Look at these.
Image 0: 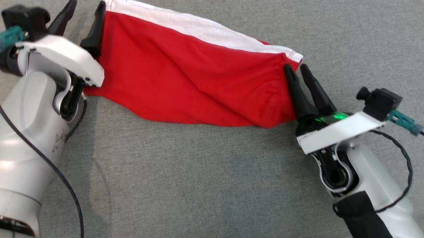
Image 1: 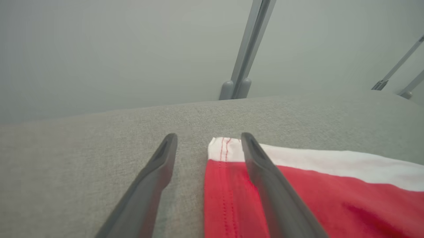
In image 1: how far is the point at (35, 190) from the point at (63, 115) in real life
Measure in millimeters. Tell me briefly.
Around 387 millimetres, point to point.
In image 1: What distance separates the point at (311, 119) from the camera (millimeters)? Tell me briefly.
It's roughly 234 millimetres from the lens.
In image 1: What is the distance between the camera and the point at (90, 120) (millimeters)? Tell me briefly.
The point at (90, 120) sits about 159 millimetres away.
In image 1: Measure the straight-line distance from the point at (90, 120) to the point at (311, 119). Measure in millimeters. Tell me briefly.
Looks like 276 millimetres.
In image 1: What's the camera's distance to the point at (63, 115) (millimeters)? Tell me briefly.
It's about 388 millimetres away.
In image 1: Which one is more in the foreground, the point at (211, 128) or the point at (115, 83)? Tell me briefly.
I'd say the point at (211, 128).
